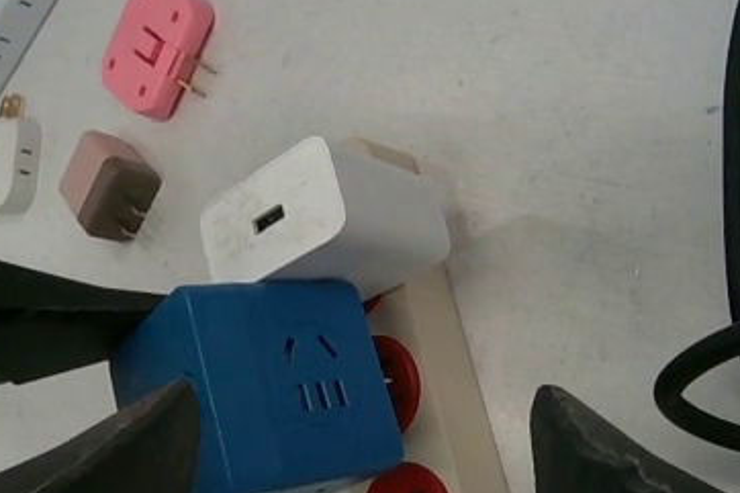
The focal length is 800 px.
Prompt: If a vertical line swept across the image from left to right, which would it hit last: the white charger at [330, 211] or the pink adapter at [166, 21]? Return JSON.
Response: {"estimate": "the white charger"}

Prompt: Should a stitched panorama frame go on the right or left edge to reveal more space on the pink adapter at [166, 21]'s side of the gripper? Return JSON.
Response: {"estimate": "left"}

